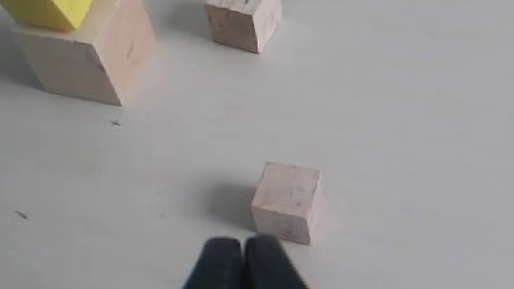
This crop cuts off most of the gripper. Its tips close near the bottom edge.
How far ahead along the tool axis is the pale wood cube near [244, 8] from the TCP? Answer in a sentence. Answer: The approach depth from the fingertips to the pale wood cube near [244, 8] is about 43.2 cm.
What is the lateral distance, with direction, from the gripper tips to the pale wood cube near [244, 8]? Answer in a sentence. Answer: For the fingers to line up with the pale wood cube near [244, 8], the hand should shift 1.1 cm right.
